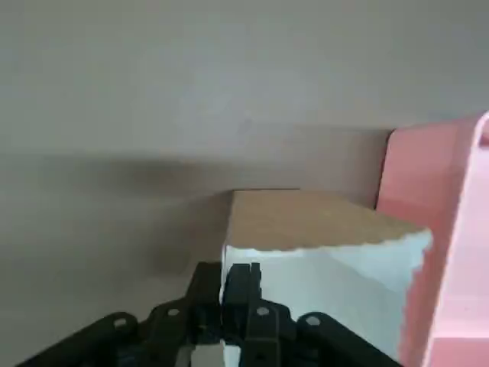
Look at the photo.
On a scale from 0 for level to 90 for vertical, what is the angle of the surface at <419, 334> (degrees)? 90 degrees
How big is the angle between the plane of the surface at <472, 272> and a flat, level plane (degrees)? 0 degrees
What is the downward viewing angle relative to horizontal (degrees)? 78 degrees
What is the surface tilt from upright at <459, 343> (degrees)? 9 degrees
